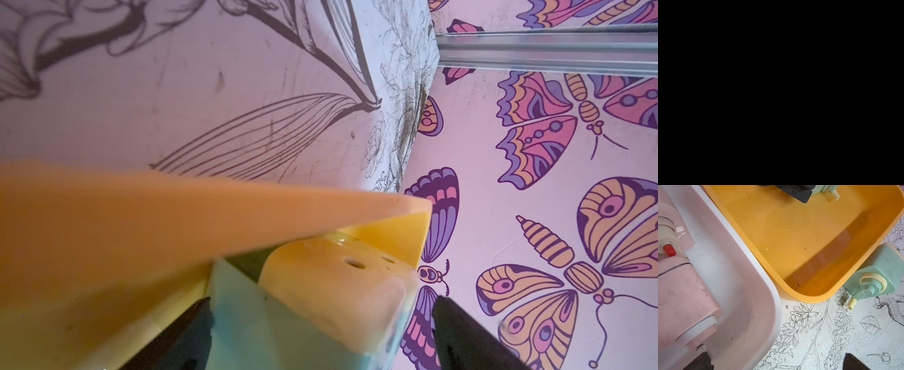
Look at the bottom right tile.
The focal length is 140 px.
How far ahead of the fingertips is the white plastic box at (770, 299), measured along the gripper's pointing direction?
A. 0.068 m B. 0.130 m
A
